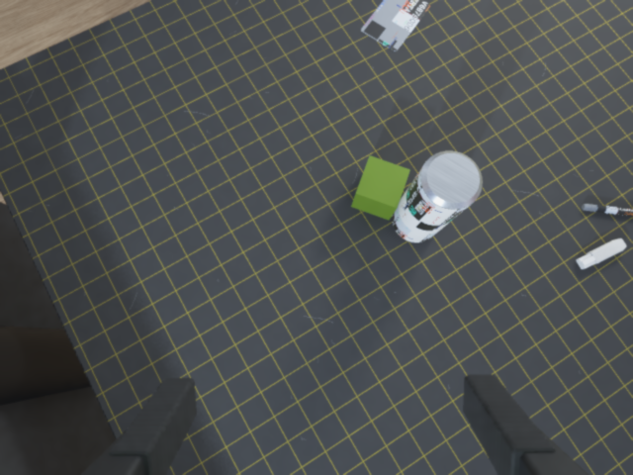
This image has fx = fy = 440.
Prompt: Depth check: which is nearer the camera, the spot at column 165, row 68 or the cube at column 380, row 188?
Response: the cube at column 380, row 188

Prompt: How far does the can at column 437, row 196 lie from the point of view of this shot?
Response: 0.364 meters

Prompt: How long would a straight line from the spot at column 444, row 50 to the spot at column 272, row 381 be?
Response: 0.450 meters

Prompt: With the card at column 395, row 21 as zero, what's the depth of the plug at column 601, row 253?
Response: -0.076 meters

